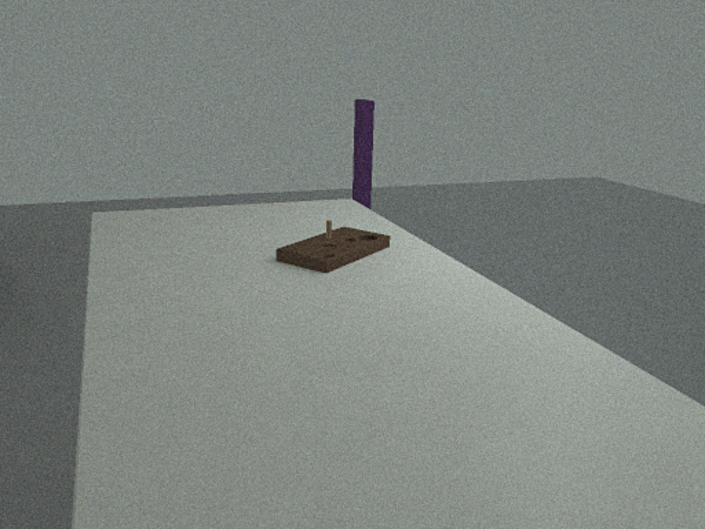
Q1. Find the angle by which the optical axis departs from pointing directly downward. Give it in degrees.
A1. 72 degrees

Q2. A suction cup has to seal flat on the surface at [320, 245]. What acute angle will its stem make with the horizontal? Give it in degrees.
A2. 89 degrees

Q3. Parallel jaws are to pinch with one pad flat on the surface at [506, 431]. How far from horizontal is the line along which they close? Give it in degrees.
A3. 90 degrees

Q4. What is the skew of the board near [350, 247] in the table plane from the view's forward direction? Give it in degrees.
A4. 34 degrees

